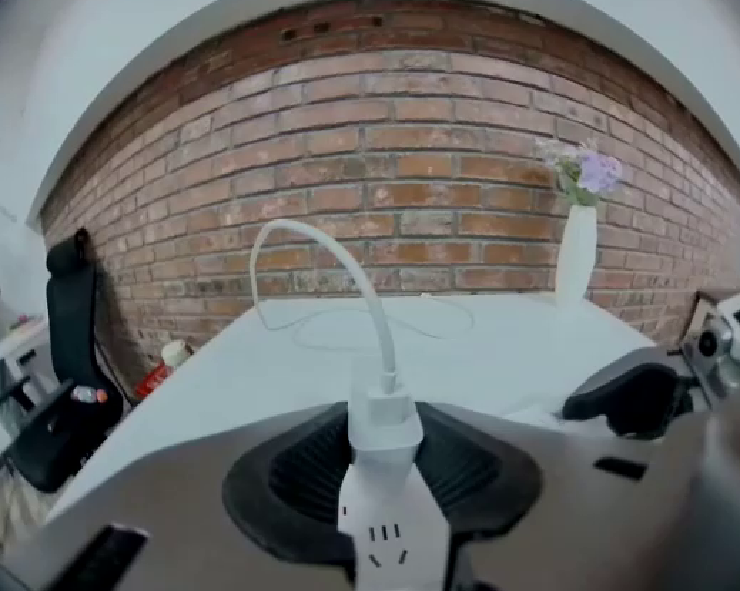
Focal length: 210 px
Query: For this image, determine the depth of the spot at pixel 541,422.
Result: 13 centimetres
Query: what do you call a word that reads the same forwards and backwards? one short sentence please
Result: it's called a palindrome.
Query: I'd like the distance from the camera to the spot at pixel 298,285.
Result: 50 centimetres
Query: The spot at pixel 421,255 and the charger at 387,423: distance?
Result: 39 centimetres
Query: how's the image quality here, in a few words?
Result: a bit soft, with strong fisheye distortion
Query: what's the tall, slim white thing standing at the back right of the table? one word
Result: vase
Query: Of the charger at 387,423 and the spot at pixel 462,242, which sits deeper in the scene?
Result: The spot at pixel 462,242
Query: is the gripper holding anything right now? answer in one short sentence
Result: yes, it's got a white power strip with a charger plugged into it between its black fingers.
